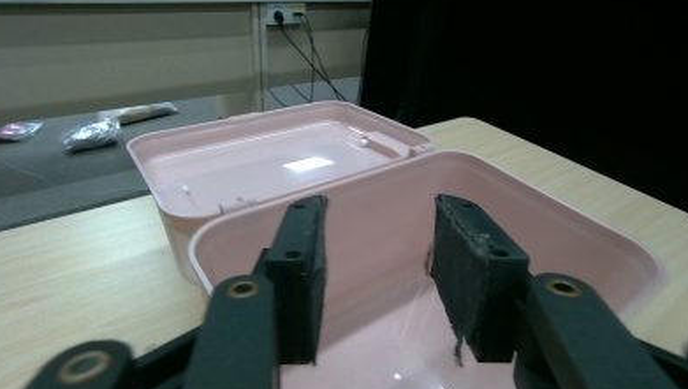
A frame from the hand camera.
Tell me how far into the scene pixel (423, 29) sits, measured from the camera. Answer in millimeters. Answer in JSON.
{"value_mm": 1360}

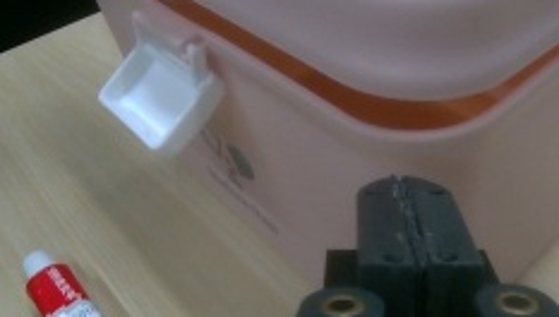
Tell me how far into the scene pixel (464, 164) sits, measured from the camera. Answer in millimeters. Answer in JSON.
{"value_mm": 109}

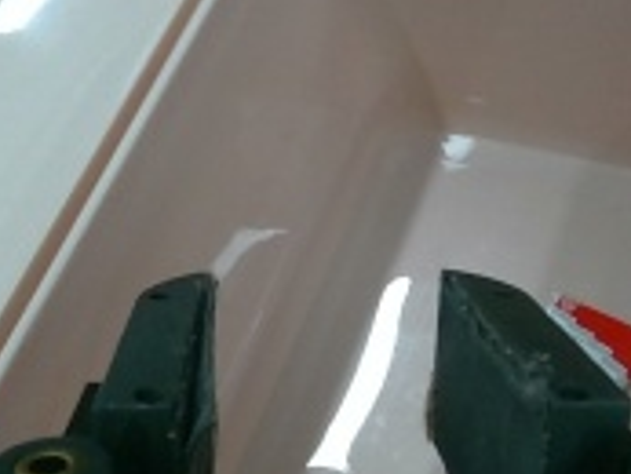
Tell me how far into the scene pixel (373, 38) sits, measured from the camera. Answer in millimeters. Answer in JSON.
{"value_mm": 262}

